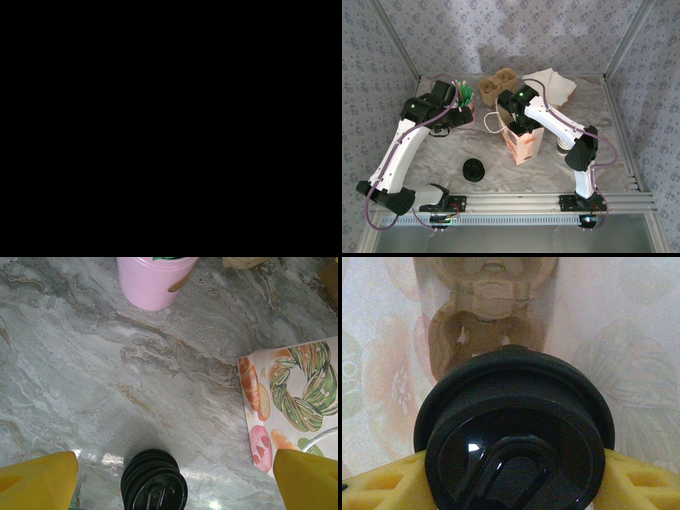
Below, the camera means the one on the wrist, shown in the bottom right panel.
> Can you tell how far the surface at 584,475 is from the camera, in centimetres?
7.8
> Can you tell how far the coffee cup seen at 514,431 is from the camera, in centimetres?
7.2
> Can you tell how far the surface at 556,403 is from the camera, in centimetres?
6.6
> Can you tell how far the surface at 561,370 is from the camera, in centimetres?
7.8
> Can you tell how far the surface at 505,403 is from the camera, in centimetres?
6.6
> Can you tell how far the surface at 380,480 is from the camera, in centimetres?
7.1
